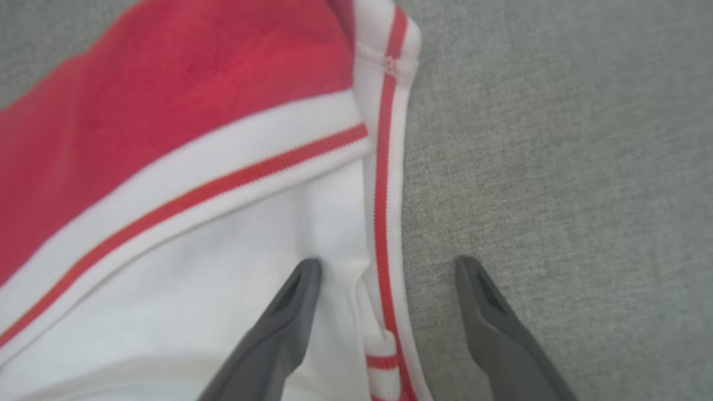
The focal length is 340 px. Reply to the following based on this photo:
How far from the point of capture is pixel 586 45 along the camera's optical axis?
0.296ft

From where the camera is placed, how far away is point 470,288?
0.283 feet

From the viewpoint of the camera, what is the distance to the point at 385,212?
9.7 centimetres

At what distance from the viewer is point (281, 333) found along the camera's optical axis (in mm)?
74

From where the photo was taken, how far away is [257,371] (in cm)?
6.5

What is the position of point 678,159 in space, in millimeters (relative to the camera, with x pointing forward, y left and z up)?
(85, -88, 12)

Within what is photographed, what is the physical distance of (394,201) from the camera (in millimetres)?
97

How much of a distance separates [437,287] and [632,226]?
0.188 ft

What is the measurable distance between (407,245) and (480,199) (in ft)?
0.08

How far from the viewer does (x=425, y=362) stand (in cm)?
9.8

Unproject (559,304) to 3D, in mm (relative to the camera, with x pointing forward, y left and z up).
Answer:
(91, -59, -30)

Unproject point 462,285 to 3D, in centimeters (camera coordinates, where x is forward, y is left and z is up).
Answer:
(9.1, -2.9, -2.4)

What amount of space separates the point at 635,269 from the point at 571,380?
3.8 centimetres

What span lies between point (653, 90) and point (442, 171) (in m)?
0.06

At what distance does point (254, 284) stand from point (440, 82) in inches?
3.15

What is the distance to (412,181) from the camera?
98 mm

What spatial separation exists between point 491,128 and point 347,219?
0.154ft

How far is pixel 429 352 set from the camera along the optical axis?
0.10m
